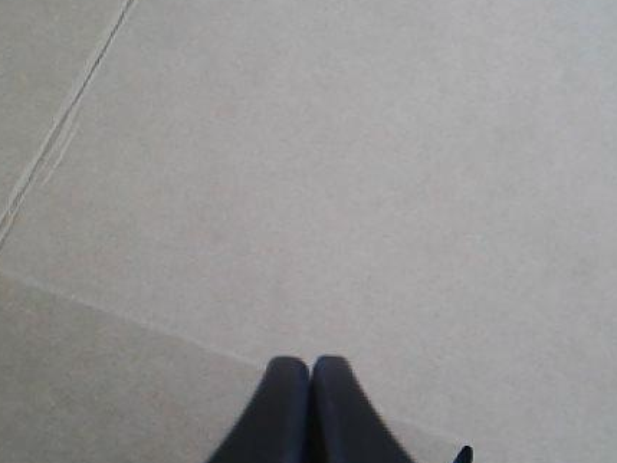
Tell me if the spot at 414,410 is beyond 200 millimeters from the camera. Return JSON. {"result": true}
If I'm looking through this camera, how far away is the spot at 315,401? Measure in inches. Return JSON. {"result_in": 4.0}
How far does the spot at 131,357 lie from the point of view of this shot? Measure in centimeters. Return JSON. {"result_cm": 24.8}
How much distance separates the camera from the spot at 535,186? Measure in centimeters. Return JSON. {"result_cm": 29.3}
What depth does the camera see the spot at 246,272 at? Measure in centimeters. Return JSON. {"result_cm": 26.4}
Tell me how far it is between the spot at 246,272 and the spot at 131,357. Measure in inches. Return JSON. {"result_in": 2.0}
